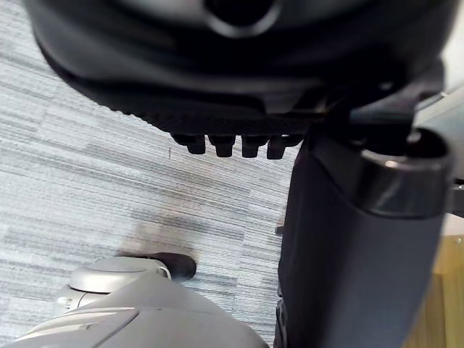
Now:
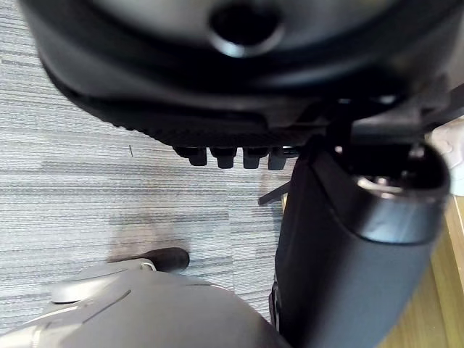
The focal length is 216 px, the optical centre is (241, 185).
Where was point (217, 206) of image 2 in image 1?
[235, 225]
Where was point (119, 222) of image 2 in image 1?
[140, 217]
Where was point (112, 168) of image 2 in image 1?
[148, 165]
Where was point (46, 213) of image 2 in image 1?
[77, 192]
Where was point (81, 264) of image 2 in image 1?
[94, 249]
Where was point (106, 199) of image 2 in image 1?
[134, 192]
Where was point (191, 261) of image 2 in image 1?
[197, 273]
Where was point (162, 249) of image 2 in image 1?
[173, 254]
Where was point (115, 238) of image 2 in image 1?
[132, 232]
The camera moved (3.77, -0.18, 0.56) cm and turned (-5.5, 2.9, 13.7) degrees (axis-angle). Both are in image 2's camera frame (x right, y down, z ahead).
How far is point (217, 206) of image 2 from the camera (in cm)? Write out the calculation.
In image 1: (235, 225)
Lens distortion: small
Without the rotation = (235, 225) rotated by (5.5, -2.9, -13.7) degrees = (231, 206)
Shift in x = 231 - 217 = 14 px
Pixels from centre = 231 - 241 = -10 px
Depth = (focal length × move right - pixels from centre × move ahead) / shift = (216 × 3.77 - (-10) × 0.56) / 14 = (814.32 - (-5.6)) / 14 = 819.92 / 14 = 58.6 cm
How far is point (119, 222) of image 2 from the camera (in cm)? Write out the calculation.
In image 1: (140, 217)
Lens distortion: small
Without the rotation = (140, 217) rotated by (5.5, -2.9, -13.7) degrees = (136, 221)
Shift in x = 136 - 119 = 17 px
Pixels from centre = 136 - 241 = -105 px
Depth = (focal length × move right - pixels from centre × move ahead) / shift = (216 × 3.77 - (-105) × 0.56) / 17 = (814.32 - (-58.8)) / 17 = 873.12 / 17 = 51.4 cm
